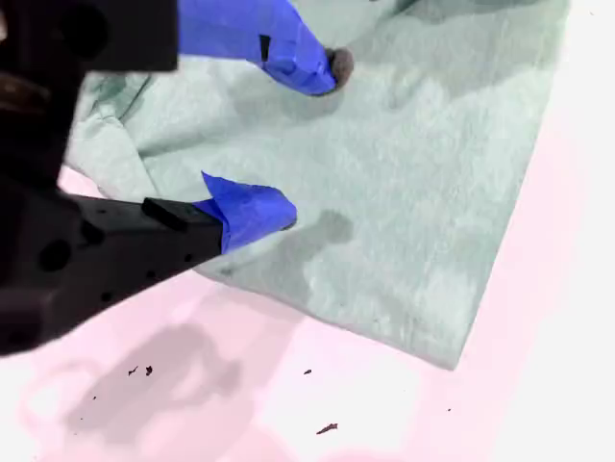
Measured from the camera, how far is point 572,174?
0.476 ft

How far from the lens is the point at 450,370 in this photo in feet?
0.437

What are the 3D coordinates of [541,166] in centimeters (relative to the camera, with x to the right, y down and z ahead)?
(7.4, -2.1, 14.7)

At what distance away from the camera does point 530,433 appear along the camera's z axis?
0.124m

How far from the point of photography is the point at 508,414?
0.415ft

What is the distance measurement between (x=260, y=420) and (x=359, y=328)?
0.047 metres

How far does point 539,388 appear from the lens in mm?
127

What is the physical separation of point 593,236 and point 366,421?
9.9cm

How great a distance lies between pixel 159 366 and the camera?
15.4 cm

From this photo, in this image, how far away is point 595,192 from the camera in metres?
0.142

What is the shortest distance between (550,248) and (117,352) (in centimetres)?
16.1

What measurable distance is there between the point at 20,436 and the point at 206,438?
2.90 inches

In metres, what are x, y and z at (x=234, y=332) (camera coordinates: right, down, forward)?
(-0.034, 0.044, 0.152)

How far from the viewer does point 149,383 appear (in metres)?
0.153

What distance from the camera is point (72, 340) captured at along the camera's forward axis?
166 mm

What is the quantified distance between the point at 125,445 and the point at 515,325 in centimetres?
13.9

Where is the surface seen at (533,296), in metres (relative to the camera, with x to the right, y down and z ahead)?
(0.066, 0.026, 0.135)

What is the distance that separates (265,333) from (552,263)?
10.1cm
